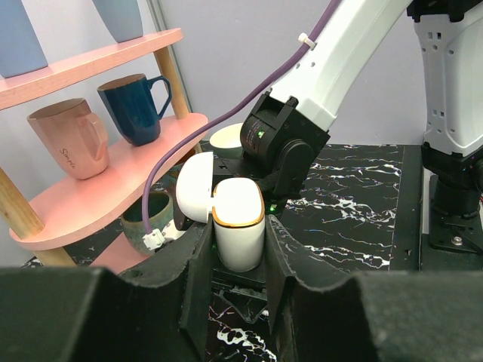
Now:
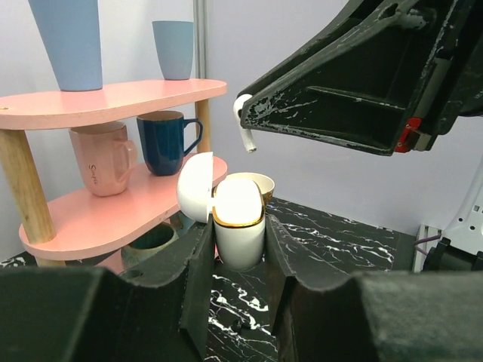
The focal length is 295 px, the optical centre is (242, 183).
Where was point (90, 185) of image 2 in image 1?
[69, 170]
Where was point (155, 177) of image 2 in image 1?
[136, 147]
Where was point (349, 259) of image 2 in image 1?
[355, 183]
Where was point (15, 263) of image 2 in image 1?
[32, 265]
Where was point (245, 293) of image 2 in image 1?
hidden
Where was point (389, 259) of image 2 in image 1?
[396, 173]
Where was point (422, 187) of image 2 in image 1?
[419, 91]
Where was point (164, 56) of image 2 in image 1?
[108, 17]
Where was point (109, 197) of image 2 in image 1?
[92, 178]
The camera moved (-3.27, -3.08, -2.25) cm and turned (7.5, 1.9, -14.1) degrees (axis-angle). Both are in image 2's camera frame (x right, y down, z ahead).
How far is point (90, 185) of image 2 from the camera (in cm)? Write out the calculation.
In image 1: (69, 170)
Lens distortion: small
Corrected for the turn = (69, 170) rotated by (-7.5, -1.9, 14.1) degrees = (61, 165)
Shift in x = 61 - 90 = -29 px
Pixels from centre = 61 - 242 = -181 px
Depth = (focal length * move right - pixels from centre * move ahead) / shift = (295 * (-3.27) - (-181) * (-2.25)) / (-29) = (-964.65 - 407.25) / (-29) = -1371.9 / (-29) = 47.3 cm
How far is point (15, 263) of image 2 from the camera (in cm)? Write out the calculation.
In image 1: (32, 265)
Lens distortion: small
Corrected for the turn = (32, 265) rotated by (-7.5, -1.9, 14.1) degrees = (-10, 251)
Shift in x = -10 - 15 = -25 px
Pixels from centre = -10 - 242 = -252 px
Depth = (focal length * move right - pixels from centre * move ahead) / shift = (295 * (-3.27) - (-252) * (-2.25)) / (-25) = (-964.65 - 567) / (-25) = -1531.65 / (-25) = 61.3 cm
